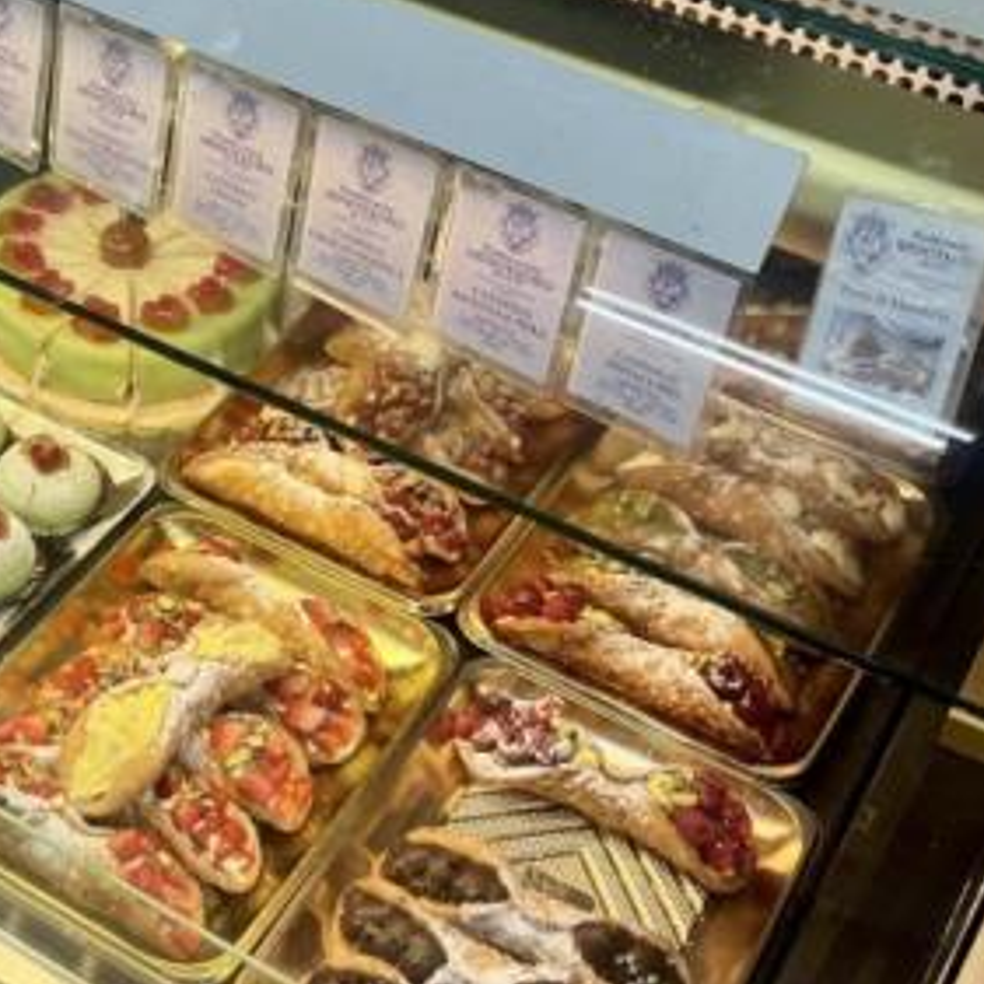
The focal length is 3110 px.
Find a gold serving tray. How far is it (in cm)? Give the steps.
Position in the image: (579, 884)
Edges: (320, 870), (754, 968)
Span in pixels = √((754 - 320)² + (968 - 870)²) = 445 px
Real span ≈ 22.4 cm
Distance from the camera = focal length · real span / span in pixels = 3110 · 22.4 / 445 = 156.5 cm
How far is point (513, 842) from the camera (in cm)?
160.2
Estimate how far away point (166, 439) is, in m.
1.814
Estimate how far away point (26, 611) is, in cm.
174.8
